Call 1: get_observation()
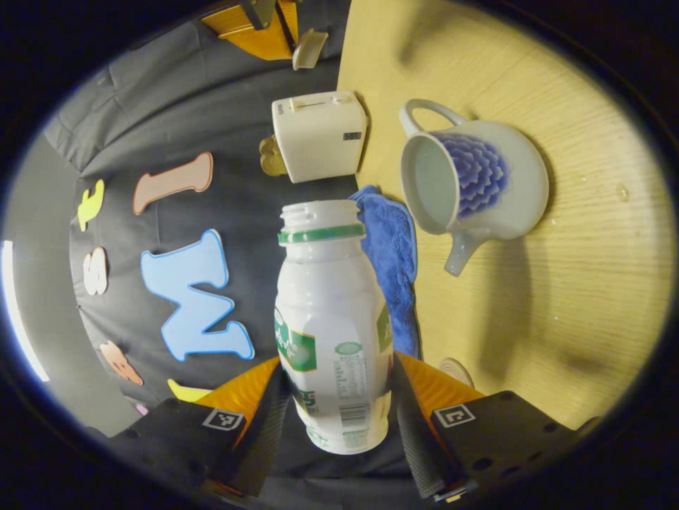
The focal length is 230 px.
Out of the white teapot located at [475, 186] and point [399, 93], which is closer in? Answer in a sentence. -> The nearer one is the white teapot located at [475, 186].
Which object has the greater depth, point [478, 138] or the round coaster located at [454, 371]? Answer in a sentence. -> The round coaster located at [454, 371] is deeper.
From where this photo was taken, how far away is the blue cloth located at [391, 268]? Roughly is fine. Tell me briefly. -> About 0.37 m from the camera.
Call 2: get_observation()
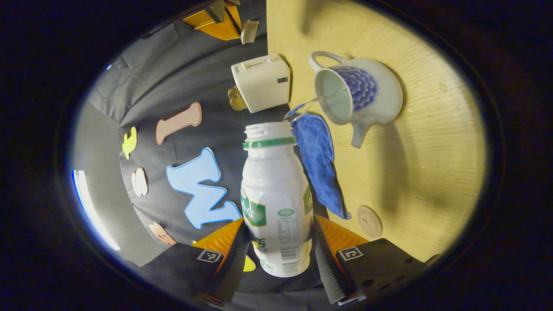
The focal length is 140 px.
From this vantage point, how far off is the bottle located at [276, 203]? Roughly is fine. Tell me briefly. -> Approximately 0.09 m.
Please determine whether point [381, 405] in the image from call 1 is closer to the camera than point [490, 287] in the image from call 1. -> Yes
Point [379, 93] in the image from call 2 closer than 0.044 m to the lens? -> No
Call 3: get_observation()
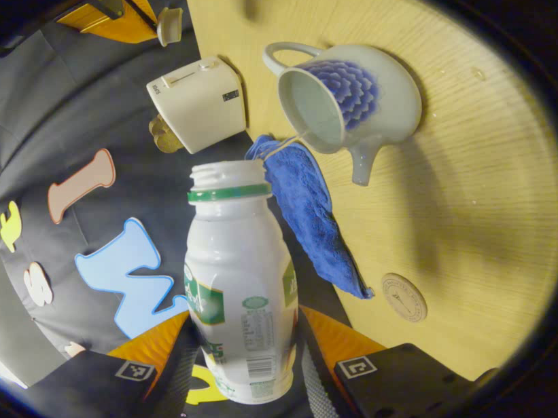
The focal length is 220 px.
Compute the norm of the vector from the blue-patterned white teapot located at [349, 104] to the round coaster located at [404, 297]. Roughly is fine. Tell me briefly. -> 0.30 m
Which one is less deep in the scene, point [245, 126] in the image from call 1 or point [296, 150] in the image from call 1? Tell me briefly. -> Point [296, 150] in the image from call 1.
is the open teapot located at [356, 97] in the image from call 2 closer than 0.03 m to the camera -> No
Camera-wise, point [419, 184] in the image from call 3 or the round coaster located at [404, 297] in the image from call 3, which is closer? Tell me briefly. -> Point [419, 184] in the image from call 3.
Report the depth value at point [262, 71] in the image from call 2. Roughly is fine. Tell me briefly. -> 0.31 m or so.
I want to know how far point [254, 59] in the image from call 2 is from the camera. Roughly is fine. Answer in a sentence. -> It's roughly 0.31 m from the lens.
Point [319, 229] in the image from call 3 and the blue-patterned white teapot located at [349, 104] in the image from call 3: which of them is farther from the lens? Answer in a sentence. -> Point [319, 229] in the image from call 3, it's more distant.
